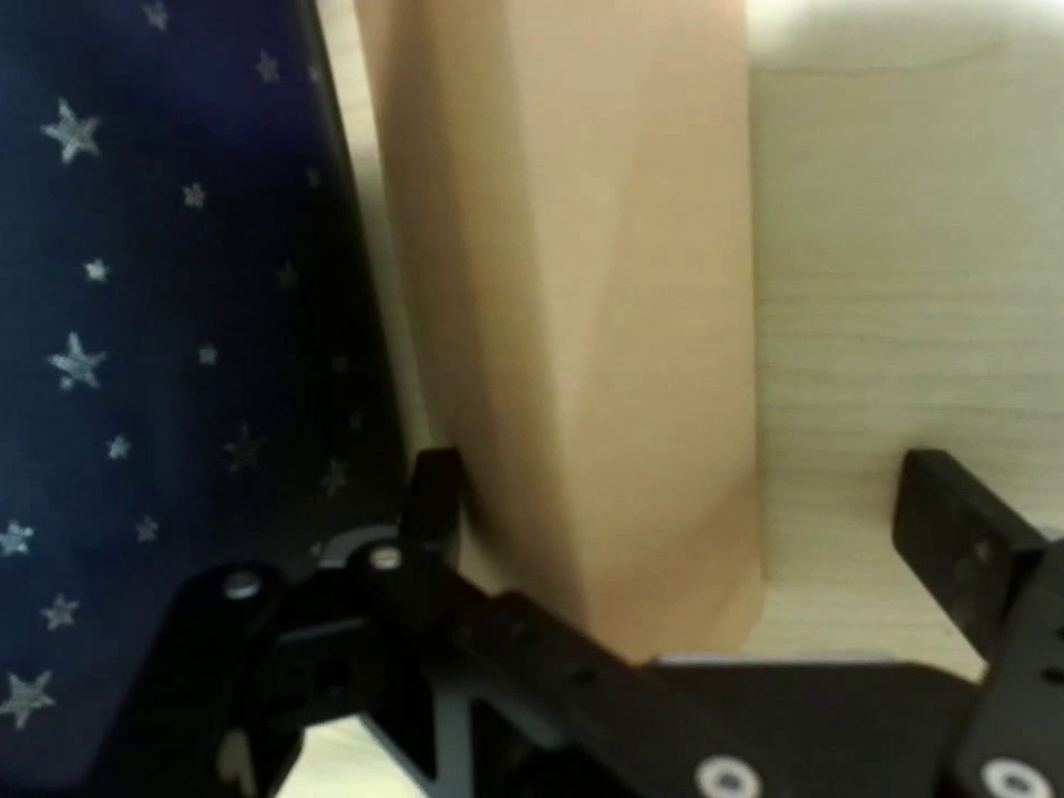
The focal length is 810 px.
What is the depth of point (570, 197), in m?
0.113
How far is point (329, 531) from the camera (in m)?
0.175
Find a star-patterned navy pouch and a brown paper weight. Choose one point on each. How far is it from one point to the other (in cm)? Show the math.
Star-patterned navy pouch: pixel (73, 334), depth ≈ 12.2 cm
Brown paper weight: pixel (593, 278), depth ≈ 11.9 cm
Gap in the image plane ≈ 7.8 cm
Depth gap = 12.2 - 11.9 = 0.3 cm
Straight-line distance = √(gap in the image plane² + depth gap²) = √(7.8² + 0.3²) = 7.8 cm
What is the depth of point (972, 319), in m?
0.143
